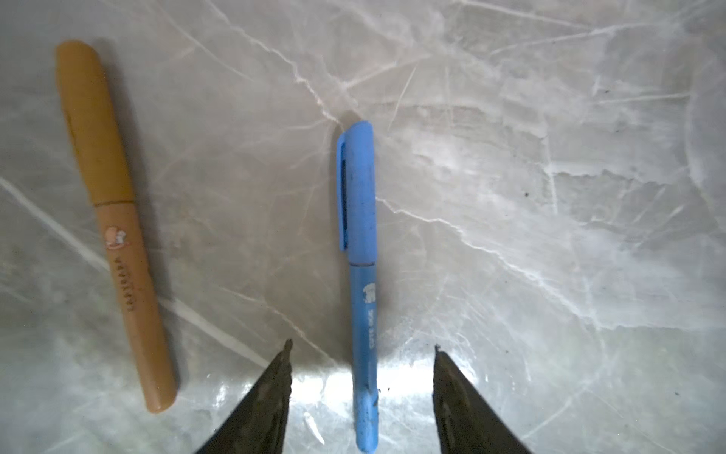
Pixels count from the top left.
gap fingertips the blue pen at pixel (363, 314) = 1in
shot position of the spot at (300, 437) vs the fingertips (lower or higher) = Lower
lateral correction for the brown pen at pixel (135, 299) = Left
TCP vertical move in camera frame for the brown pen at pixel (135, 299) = Up
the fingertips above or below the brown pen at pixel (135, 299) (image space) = Below
